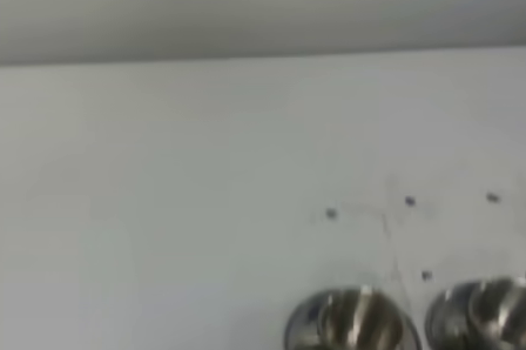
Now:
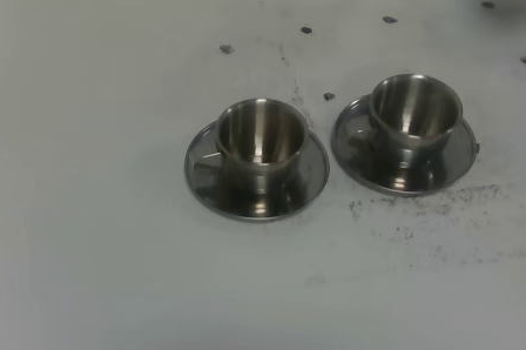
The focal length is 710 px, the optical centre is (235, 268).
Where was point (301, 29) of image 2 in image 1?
[405, 200]
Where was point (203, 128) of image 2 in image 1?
[303, 302]
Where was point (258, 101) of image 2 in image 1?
[362, 290]
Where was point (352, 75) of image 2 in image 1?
[451, 255]
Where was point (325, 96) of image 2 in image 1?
[423, 275]
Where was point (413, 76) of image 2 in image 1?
[513, 281]
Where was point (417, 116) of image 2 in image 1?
[513, 319]
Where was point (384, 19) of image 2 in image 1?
[488, 196]
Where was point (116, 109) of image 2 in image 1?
[227, 268]
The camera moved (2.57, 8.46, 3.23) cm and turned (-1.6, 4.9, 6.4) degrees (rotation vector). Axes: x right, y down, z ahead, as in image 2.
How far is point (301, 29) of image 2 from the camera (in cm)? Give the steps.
Same point in image 1: (405, 200)
Lens distortion: small
With the camera's turn undone = (405, 200) rotated by (1.6, -4.9, -6.4) degrees = (333, 166)
Parallax in y = 166 − 29 = 137 px
Pixels from centre = 166 − 268 = -102 px
Depth = (focal length × move down − pixels from centre × move ahead) ÷ parallax = (710 × 8.46 − (-102) × 3.23) ÷ 137 = (6006.6 − (-329.46)) ÷ 137 = 6336.06 ÷ 137 = 46.2 cm
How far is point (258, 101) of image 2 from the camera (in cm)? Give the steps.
Same point in image 1: (362, 290)
Lens distortion: small
With the camera's turn undone = (362, 290) rotated by (1.6, -4.9, -6.4) degrees = (301, 259)
Parallax in y = 259 − 101 = 158 px
Pixels from centre = 259 − 268 = -9 px
Depth = (focal length × move down − pixels from centre × move ahead) ÷ parallax = (710 × 8.46 − (-9) × 3.23) ÷ 158 = (6006.6 − (-29.07)) ÷ 158 = 6035.67 ÷ 158 = 38.2 cm
